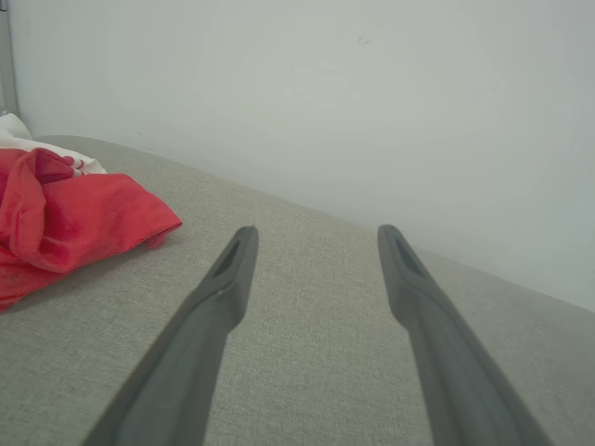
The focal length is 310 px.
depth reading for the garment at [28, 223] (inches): 8.1
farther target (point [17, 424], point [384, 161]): point [384, 161]
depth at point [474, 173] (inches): 23.3
